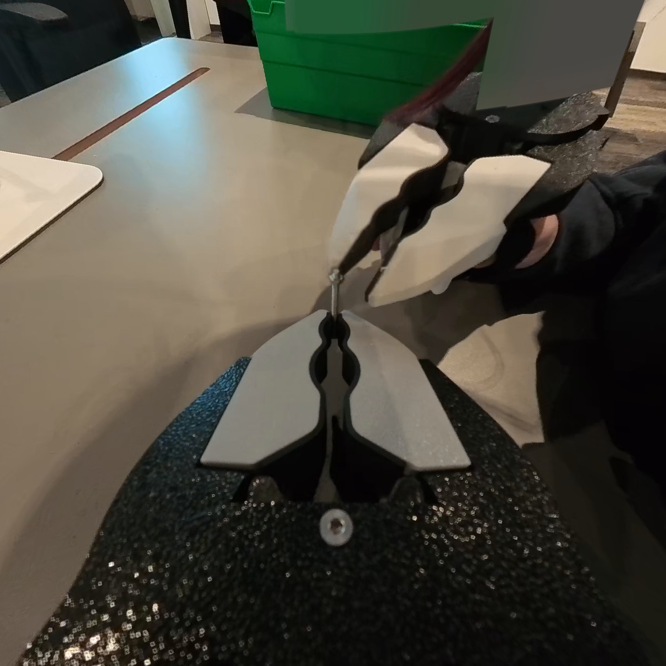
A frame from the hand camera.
**Question:** Of pixel column 464, row 142 and pixel column 278, row 308, which has the smaller depth?
**Answer:** Pixel column 464, row 142.

**Question:** So how far away from us is pixel column 400, row 145 in this picture in millimetres?
**Answer:** Around 130 millimetres.

**Question:** Pixel column 464, row 142 and pixel column 400, row 145: distance in millimetres?
**Answer:** Around 34 millimetres.

**Question:** Which is nearest the camera out of pixel column 611, row 417 and pixel column 359, row 432?
**Answer:** Pixel column 359, row 432.

